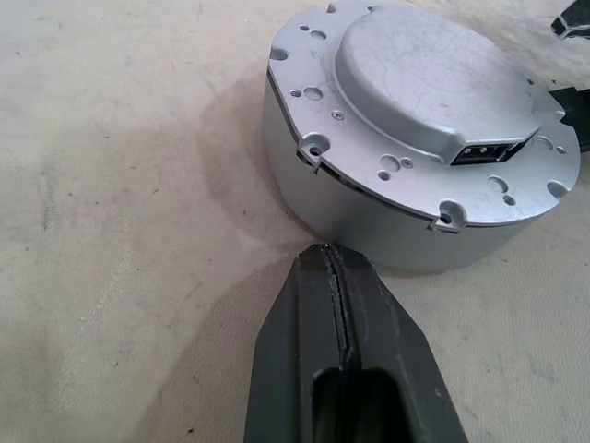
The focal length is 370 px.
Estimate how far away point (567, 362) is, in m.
0.100
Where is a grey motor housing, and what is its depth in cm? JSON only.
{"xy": [417, 148], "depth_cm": 9.0}
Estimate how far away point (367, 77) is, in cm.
9.1
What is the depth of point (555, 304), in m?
0.109
